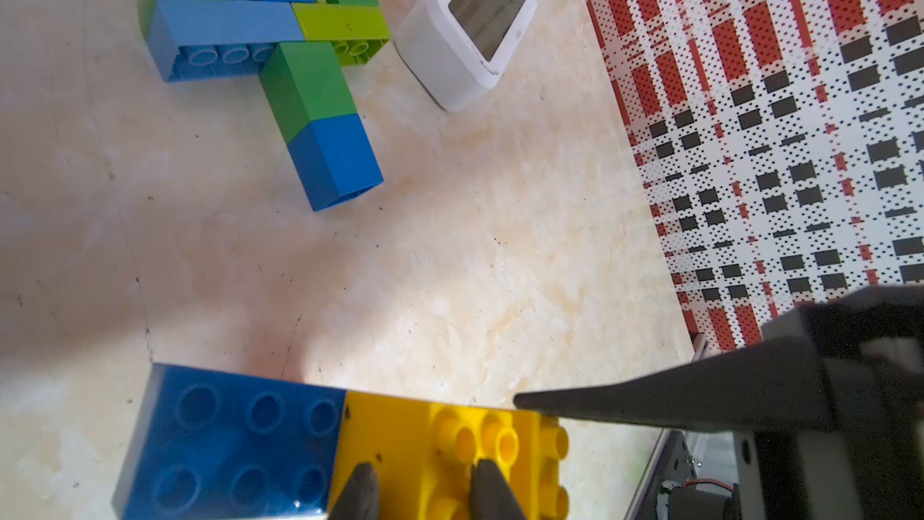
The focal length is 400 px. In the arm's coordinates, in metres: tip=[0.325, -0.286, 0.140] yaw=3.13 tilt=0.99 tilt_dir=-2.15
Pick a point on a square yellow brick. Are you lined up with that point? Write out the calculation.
Square yellow brick: at (387, 435)
Spot straight below the gripper: (421, 484)
Offset right in the picture ≈ -0.005 m
Offset up in the picture ≈ 0.010 m
Picture right, in the arm's axes = (cos(yaw), sin(yaw)) = (cos(3.13), sin(3.13)) = (-1.000, 0.012)
Picture up, in the arm's axes = (-sin(yaw), cos(yaw)) = (-0.012, -1.000)
Move = offset right × picture right + offset up × picture up = -0.005 × (-1.000, 0.012) + 0.010 × (-0.012, -1.000) = (0.005, -0.010) m
Target = tip + move = (0.325, -0.286) + (0.005, -0.010) = (0.330, -0.296) m
Length of the move = √(0.005² + (-0.010)²) = 0.011 m
Lined up (within 0.02 m)? 0.011 < 0.02, so yes
